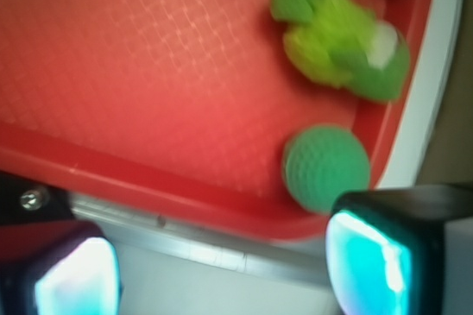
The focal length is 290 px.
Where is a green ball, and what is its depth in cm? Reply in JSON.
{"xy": [325, 162], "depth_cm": 12.3}
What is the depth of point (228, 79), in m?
0.15
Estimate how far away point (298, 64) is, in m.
0.14
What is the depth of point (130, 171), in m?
0.14
